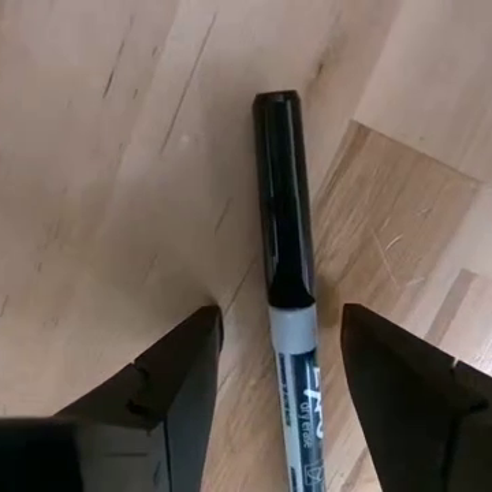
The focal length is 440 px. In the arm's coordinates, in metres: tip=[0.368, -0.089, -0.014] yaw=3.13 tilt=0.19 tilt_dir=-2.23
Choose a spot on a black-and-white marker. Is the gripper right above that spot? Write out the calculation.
Black-and-white marker: at (287, 293)
Where the gripper would land: (285, 321)
Gap right in the image ≈ -0.002 m
Gap up in the image ≈ 0.011 m
Image right, in the arm's axes = (cos(yaw), sin(yaw)) = (cos(3.13), sin(3.13)) = (-1.000, 0.012)
Image up, in the arm's axes = (-sin(yaw), cos(yaw)) = (-0.012, -1.000)
Move = gap right × image right + gap up × image up = -0.002 × (-1.000, 0.012) + 0.011 × (-0.012, -1.000) = (0.002, -0.011) m
New position = tip + move = (0.368, -0.089) + (0.002, -0.011) = (0.370, -0.100) m
Length of the move = √(0.002² + (-0.011)²) = 0.011 m
Lined up (within 0.02 m)? 0.011 < 0.02, so yes
